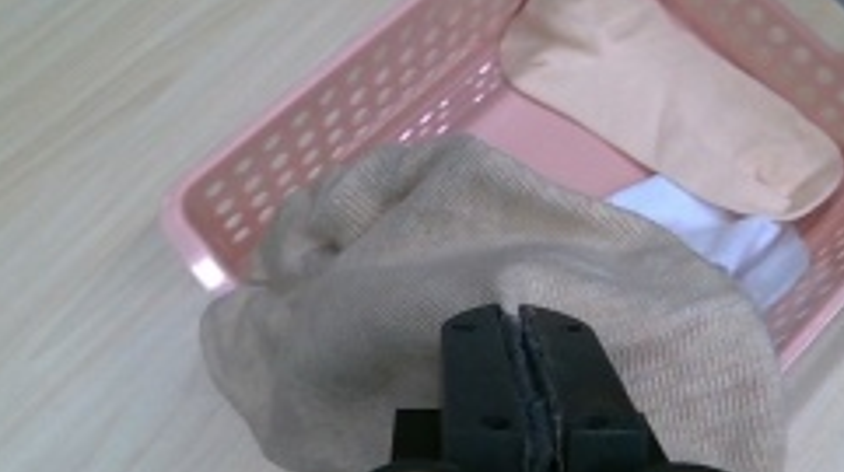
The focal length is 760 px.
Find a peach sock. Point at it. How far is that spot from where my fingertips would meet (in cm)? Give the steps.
Where the fingertips would meet: at (509, 382), depth ≈ 11.4 cm
Peach sock: at (674, 85), depth ≈ 39.6 cm
Ahead = object depth − fingertip depth = 39.6 − 11.4 = 28.2 cm
Right of the fingertips ≈ 11.0 cm
Down from the fingertips ≈ -13.7 cm
Straight-line distance = √(ahead² + right² + down²) = √(28.2² + 11.0² + (-13.7)²) = 33.2 cm
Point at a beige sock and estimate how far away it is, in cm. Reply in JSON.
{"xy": [474, 295], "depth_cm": 13.2}
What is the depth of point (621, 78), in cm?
39.6
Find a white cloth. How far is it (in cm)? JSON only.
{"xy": [726, 236], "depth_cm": 35.4}
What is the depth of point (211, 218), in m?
0.31
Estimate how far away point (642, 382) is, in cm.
12.6
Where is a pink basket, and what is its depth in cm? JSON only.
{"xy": [229, 190], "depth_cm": 30.9}
